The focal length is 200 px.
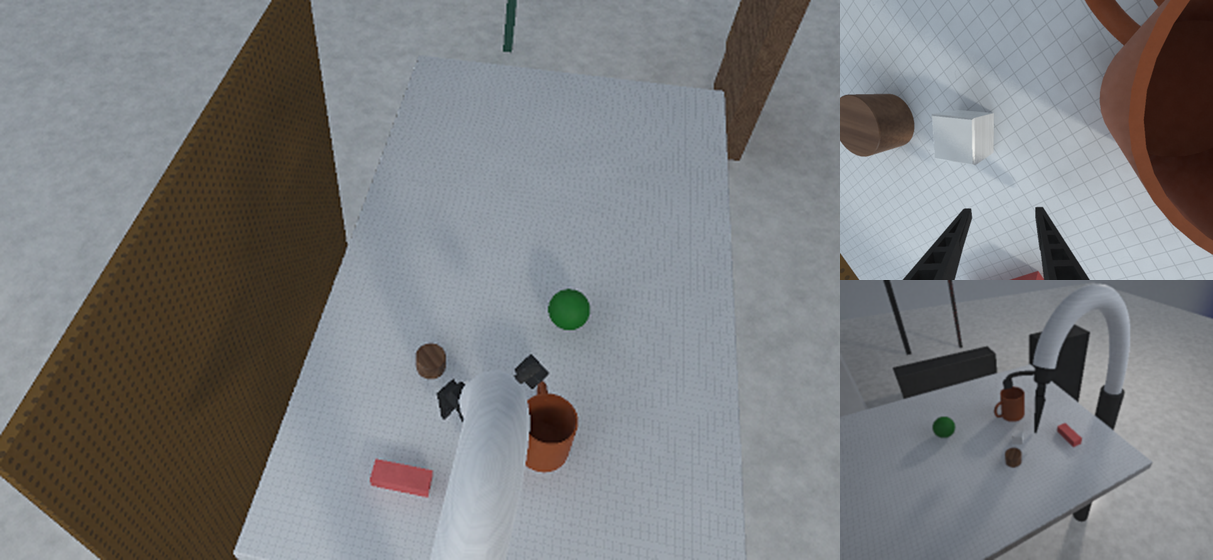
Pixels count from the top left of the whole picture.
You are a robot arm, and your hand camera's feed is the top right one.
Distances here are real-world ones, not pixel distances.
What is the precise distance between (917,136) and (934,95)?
0.04 m

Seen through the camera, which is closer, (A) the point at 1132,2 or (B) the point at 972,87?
(A) the point at 1132,2

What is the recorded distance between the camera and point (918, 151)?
0.18m

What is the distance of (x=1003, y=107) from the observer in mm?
146

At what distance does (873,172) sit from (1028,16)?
0.20 meters

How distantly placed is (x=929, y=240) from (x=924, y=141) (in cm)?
10.3

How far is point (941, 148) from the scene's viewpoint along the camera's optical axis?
0.432 ft

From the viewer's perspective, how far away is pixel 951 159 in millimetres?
132

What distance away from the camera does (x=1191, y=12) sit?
92 millimetres

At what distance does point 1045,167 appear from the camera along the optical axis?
148mm

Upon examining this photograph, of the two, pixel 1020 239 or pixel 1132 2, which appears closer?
pixel 1132 2

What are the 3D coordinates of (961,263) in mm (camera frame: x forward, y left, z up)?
(195, 63, -120)

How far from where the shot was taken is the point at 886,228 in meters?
0.21

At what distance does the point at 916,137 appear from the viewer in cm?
17.4

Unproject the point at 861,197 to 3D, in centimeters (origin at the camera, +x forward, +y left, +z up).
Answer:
(21.3, 17.7, -6.2)

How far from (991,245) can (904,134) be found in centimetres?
12.1

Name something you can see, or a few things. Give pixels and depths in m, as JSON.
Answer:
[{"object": "block", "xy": [963, 136], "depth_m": 0.125}, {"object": "cylinder", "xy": [872, 123], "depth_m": 0.141}, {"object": "mug", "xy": [1170, 104], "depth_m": 0.115}]

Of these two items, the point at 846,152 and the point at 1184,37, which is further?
the point at 846,152
